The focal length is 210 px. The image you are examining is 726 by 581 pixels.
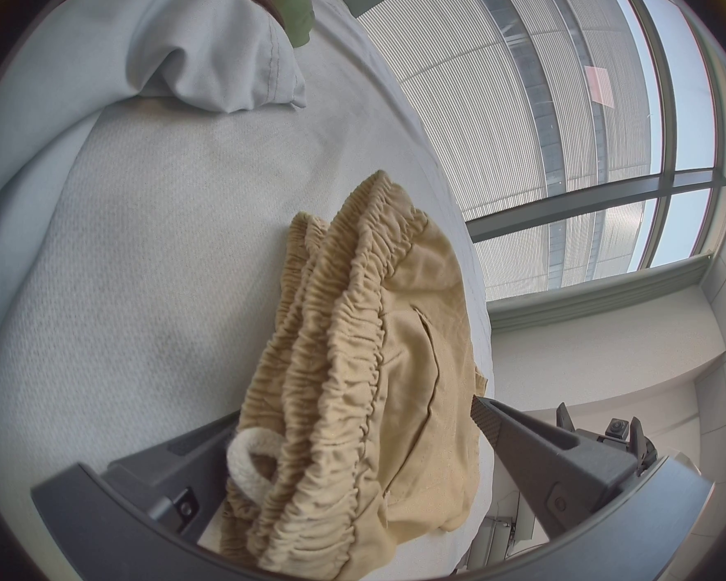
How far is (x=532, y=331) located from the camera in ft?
5.225

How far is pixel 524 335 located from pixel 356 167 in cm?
213.0

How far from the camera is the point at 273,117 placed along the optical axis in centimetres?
10.8

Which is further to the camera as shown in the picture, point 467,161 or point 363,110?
point 467,161

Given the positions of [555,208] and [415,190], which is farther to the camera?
[555,208]

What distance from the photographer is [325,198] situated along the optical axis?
133mm

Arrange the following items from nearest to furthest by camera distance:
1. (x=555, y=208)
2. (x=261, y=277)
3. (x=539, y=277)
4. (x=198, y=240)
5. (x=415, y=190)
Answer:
1. (x=198, y=240)
2. (x=261, y=277)
3. (x=415, y=190)
4. (x=555, y=208)
5. (x=539, y=277)

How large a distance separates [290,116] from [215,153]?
7.6 centimetres

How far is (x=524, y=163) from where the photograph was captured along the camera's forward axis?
2.965ft

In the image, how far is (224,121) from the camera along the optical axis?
0.079m

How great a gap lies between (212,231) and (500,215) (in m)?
1.527

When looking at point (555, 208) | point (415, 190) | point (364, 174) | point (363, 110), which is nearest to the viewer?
point (364, 174)

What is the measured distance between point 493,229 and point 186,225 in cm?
147.5

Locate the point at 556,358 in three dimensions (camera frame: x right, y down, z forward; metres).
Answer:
(1.658, 0.570, 1.365)

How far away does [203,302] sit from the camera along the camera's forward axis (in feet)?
0.215

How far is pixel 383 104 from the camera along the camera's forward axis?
1.007ft

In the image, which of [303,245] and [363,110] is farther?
[363,110]

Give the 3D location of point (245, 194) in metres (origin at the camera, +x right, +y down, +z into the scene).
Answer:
(-0.054, -0.044, 0.087)

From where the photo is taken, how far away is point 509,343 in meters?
1.673

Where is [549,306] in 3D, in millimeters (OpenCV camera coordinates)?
(1520, 123, 1377)

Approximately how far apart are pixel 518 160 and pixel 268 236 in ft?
4.603

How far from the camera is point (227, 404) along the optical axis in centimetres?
6.3

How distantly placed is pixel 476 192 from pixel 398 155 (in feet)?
3.713
